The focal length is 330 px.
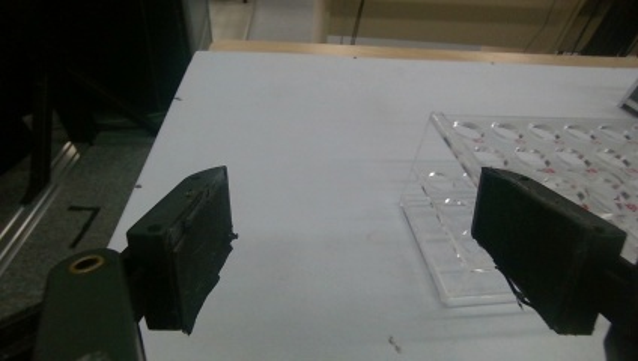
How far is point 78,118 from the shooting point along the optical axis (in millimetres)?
1277

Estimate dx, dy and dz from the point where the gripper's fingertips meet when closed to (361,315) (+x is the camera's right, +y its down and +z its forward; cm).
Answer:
(1.2, 6.8, 5.6)

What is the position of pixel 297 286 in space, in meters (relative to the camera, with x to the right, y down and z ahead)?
(-0.012, 0.058, 0.178)

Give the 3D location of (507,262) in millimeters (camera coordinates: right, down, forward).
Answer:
(51, 22, 87)

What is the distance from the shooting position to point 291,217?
21.4 centimetres

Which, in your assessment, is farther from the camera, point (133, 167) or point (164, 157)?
point (133, 167)

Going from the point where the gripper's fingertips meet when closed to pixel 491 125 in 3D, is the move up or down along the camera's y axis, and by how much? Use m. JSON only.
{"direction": "up", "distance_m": 0.033}

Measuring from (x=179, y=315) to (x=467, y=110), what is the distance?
0.35 meters

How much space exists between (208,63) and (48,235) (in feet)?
3.31

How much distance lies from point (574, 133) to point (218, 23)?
2850mm

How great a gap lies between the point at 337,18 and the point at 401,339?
157.4 centimetres

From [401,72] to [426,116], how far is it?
0.11 m

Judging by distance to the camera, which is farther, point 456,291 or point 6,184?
point 6,184

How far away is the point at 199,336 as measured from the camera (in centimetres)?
15.3

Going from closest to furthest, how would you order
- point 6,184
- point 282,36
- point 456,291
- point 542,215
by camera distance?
point 542,215
point 456,291
point 6,184
point 282,36

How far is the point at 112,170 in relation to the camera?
4.128 ft

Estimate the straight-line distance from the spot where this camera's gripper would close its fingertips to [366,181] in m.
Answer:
0.14

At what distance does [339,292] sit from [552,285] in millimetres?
118

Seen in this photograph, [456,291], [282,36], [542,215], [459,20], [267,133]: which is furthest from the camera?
[282,36]

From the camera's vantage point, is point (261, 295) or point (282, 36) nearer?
point (261, 295)

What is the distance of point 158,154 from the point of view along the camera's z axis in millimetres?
252

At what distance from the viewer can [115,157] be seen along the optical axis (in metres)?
1.32

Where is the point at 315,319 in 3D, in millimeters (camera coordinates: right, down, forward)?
(-2, 70, 165)

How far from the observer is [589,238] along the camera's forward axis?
6.5 cm

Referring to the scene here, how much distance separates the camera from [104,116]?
1362mm

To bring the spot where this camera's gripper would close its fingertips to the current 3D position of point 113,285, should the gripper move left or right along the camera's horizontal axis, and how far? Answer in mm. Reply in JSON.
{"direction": "left", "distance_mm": 45}

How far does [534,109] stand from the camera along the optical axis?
0.36 metres
